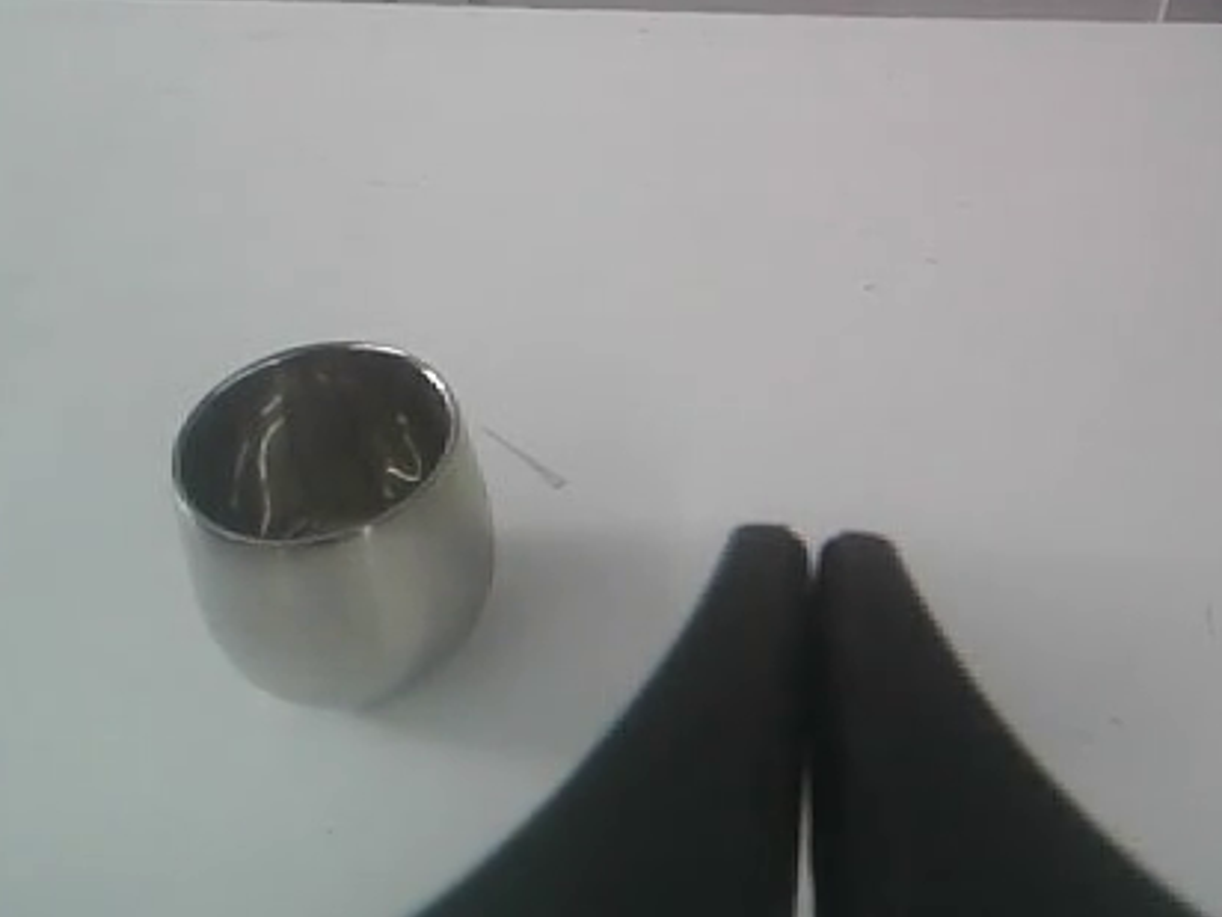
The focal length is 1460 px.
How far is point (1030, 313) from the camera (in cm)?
52.8
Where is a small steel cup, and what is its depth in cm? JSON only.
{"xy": [330, 497], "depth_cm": 40.6}
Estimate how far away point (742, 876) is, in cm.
7.0
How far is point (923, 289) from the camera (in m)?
0.536
